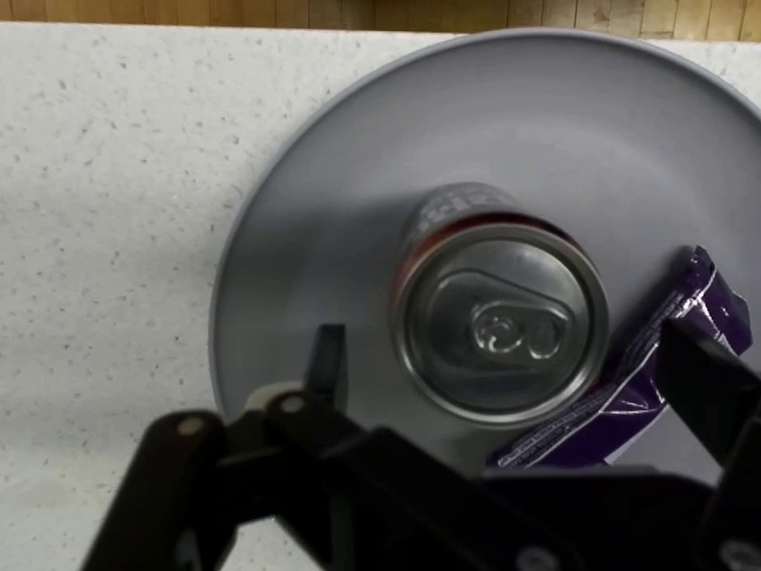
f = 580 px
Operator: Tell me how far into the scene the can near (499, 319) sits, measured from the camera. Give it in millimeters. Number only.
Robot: 144
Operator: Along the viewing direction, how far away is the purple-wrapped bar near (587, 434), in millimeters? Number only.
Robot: 232
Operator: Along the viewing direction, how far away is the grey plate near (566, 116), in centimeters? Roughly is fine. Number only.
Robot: 23
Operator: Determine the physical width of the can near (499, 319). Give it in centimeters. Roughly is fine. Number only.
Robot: 6
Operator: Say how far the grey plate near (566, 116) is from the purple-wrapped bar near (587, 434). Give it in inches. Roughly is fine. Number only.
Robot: 5
